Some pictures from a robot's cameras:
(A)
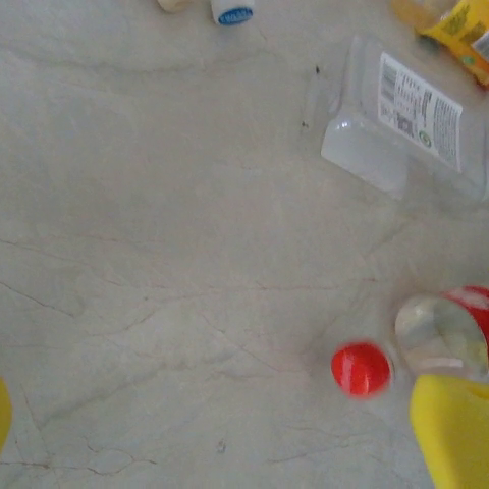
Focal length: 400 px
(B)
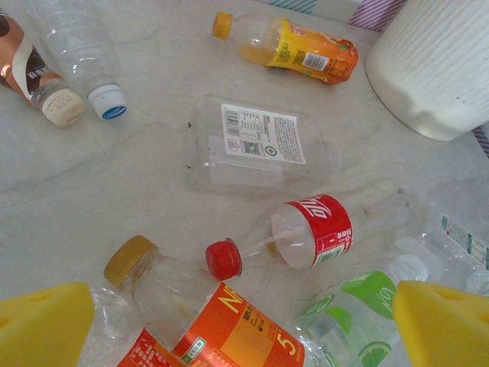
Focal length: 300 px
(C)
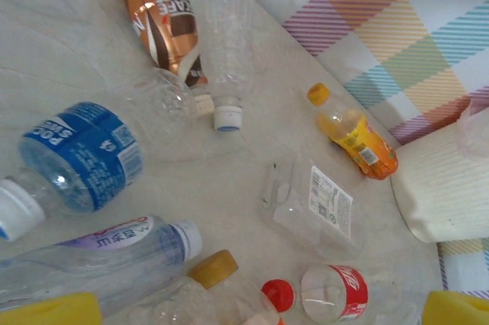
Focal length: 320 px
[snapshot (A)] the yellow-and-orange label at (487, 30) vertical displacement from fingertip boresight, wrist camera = 0.090 m up
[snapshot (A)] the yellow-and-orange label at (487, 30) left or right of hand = right
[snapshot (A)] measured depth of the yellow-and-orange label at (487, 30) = 0.364 m
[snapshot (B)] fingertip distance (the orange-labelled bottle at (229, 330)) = 0.118 m
